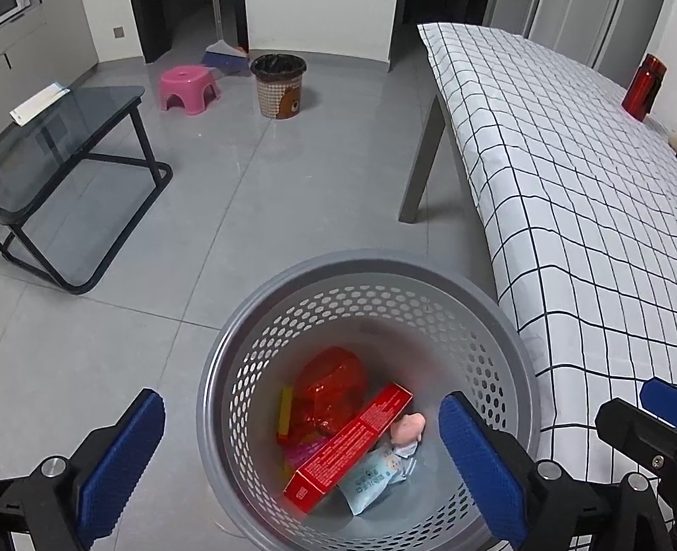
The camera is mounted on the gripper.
Tell me how far into the scene the red box at column 347, row 448 sits, measured from the camera.
34.5 cm.
Can you tell if the pale blue packet at column 376, row 479 is closer to the camera than pixel column 192, row 286? Return a boolean.
True
Distance from camera: which is greater, the bin at column 362, row 417 or pixel column 412, row 15?
Pixel column 412, row 15.
Measure the straight-line distance from the red wrapper at column 331, row 381 to the red box at column 347, row 448.
7.4 cm.
Length of the straight line joining the bin at column 362, row 417 and the pale blue packet at column 376, row 479?
8.8 cm.
I'd like the distance from the camera to the red wrapper at column 331, row 381.
37.2 cm.
